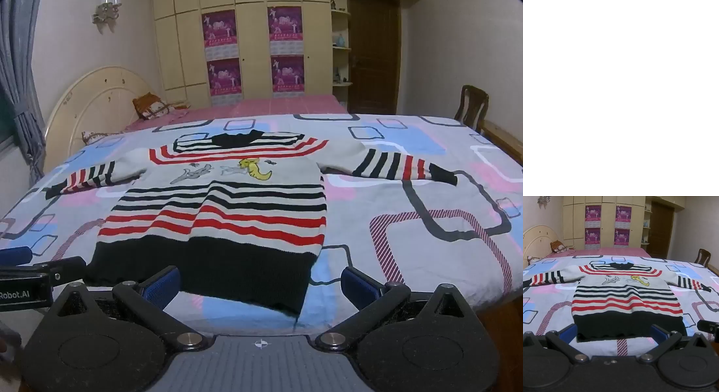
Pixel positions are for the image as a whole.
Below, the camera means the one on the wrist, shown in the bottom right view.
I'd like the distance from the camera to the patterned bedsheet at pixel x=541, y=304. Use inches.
15.0in
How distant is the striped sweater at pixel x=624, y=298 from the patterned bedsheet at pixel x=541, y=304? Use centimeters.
35.1cm
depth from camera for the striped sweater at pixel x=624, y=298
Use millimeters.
462mm
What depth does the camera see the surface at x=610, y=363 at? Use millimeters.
55mm
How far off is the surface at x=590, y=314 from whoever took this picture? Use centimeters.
37.4cm
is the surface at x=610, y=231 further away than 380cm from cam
no
